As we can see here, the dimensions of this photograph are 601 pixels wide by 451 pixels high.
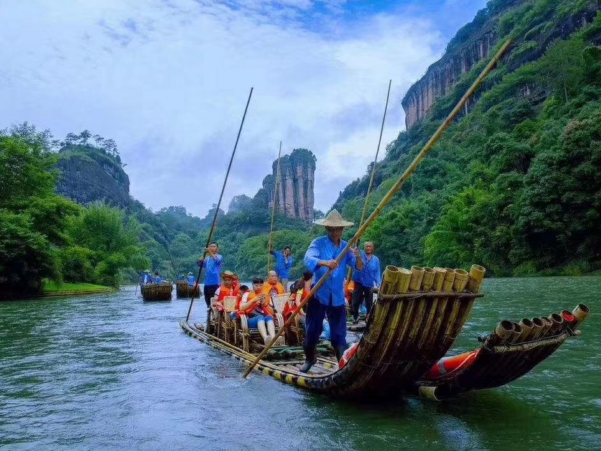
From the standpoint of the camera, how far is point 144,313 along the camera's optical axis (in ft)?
55.7

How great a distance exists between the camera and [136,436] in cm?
393

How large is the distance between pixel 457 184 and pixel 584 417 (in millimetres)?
48853

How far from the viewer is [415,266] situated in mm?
3659

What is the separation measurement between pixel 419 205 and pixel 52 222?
39243mm

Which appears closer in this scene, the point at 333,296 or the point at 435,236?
the point at 333,296

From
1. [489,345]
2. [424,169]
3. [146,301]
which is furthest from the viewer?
[424,169]

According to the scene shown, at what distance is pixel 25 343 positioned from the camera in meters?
9.52

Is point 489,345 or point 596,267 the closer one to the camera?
point 489,345

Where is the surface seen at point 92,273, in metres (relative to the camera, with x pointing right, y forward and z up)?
(-16.27, 37.99, -3.81)

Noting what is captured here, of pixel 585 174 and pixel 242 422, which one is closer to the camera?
pixel 242 422

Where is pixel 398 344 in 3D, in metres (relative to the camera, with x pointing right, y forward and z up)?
(0.80, 3.85, -0.97)

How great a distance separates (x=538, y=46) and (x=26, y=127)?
2437 inches

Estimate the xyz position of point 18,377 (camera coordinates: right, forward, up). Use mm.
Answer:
(-3682, 6364, -1994)

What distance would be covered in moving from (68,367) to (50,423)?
2968mm

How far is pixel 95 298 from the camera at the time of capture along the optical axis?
91.2 ft

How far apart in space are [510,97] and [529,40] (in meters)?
12.0

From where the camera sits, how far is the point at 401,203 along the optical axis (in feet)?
216

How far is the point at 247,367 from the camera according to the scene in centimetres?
614

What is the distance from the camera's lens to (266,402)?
476 cm

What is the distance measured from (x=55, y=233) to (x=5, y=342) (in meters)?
21.2

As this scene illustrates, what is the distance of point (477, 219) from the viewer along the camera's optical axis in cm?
3871

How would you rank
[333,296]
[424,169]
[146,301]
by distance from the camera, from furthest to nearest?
1. [424,169]
2. [146,301]
3. [333,296]
